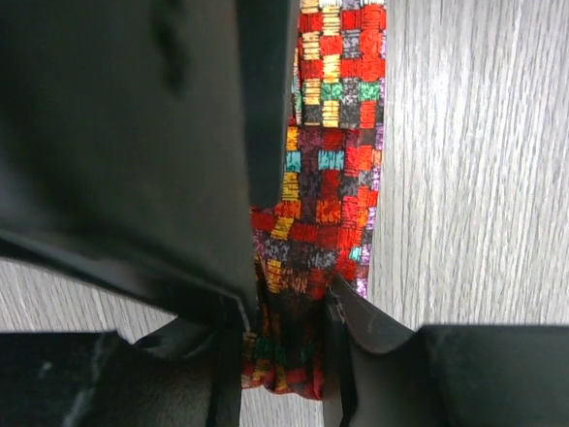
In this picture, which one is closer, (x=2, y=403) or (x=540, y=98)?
(x=2, y=403)

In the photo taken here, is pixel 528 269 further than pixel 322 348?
Yes

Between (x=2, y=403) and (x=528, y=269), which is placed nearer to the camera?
(x=2, y=403)

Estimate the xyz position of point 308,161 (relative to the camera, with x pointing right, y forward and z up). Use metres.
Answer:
(0.007, 0.112, 0.015)

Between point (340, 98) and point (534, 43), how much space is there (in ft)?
0.238

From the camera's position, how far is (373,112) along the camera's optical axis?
11.2 cm

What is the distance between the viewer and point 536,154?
0.134 meters

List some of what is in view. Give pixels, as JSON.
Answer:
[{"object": "tie", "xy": [329, 180]}]

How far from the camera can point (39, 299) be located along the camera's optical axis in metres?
0.173

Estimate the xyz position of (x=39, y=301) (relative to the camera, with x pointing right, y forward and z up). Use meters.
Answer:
(-0.111, 0.173, -0.040)

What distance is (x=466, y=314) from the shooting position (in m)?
0.156

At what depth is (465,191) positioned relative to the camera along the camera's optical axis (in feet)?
0.462

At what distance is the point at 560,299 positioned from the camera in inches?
5.91

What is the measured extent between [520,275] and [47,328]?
20.9cm

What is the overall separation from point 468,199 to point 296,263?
0.075 meters

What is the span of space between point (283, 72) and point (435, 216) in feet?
0.316

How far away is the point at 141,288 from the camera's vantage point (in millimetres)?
64

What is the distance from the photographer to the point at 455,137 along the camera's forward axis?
0.443 feet
